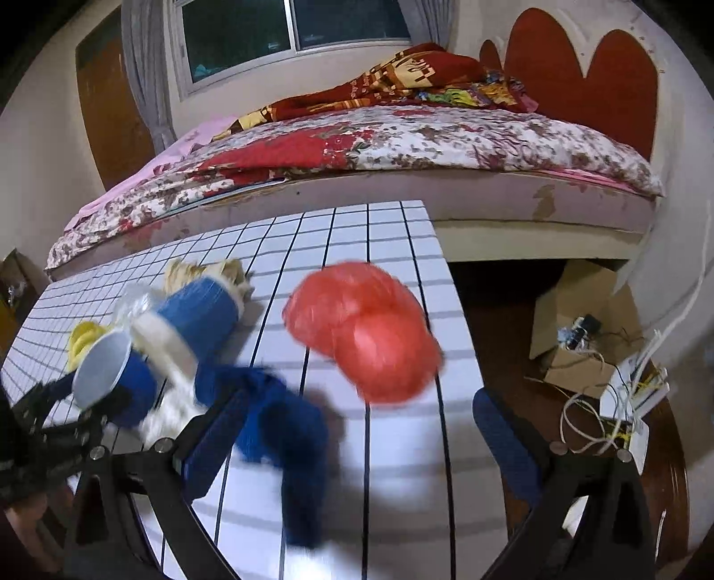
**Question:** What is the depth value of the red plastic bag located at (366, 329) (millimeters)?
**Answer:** 153

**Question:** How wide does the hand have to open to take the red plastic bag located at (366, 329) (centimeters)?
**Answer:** 6.8

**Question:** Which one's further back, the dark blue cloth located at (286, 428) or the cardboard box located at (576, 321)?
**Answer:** cardboard box

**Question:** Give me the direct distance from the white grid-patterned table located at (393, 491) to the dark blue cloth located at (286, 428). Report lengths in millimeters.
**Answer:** 68

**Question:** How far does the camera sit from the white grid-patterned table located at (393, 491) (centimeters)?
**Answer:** 12.5

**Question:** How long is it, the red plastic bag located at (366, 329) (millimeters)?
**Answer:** 108

